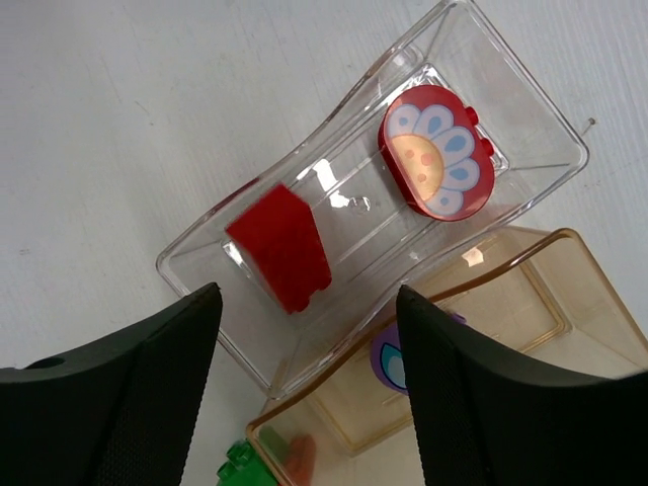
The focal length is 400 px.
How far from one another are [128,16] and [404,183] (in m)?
0.175

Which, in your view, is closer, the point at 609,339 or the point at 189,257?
the point at 609,339

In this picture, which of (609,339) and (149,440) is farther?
(609,339)

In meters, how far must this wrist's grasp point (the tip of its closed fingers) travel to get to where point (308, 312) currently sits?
0.083

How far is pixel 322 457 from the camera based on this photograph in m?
0.233

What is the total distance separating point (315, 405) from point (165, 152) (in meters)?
0.172

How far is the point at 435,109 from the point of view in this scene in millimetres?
175

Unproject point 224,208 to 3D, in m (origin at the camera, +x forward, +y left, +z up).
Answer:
(0.225, 0.057, 0.023)

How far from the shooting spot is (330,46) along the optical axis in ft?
0.678

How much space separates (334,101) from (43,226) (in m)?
0.189

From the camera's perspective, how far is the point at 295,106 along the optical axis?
0.700 ft

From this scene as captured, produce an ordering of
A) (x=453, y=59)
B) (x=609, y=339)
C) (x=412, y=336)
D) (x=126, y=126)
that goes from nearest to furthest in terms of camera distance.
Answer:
(x=412, y=336) → (x=609, y=339) → (x=453, y=59) → (x=126, y=126)

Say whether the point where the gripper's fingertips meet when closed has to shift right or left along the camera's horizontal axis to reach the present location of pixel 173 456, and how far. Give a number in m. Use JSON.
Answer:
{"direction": "left", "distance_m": 0.034}

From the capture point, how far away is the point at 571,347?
218 mm

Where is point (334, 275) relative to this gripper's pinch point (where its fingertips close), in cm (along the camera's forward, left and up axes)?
(7.6, -1.2, 0.1)

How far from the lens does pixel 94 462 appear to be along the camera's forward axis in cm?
7.1

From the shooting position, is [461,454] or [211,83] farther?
[211,83]

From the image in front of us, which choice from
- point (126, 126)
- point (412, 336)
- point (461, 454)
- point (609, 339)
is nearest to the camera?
point (461, 454)

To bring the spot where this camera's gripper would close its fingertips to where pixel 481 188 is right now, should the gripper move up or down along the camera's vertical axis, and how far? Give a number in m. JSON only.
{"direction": "up", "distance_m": 0.044}

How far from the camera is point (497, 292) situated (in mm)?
218

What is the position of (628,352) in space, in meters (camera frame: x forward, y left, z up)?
(0.168, -0.130, -0.044)

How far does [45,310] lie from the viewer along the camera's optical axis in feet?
0.805

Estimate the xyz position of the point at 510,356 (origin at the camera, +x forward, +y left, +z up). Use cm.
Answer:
(8.3, -3.9, -2.3)

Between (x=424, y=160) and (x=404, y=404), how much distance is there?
0.143 m

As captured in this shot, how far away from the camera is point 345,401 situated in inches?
9.32

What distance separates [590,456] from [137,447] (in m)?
0.083

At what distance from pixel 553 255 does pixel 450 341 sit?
117 mm
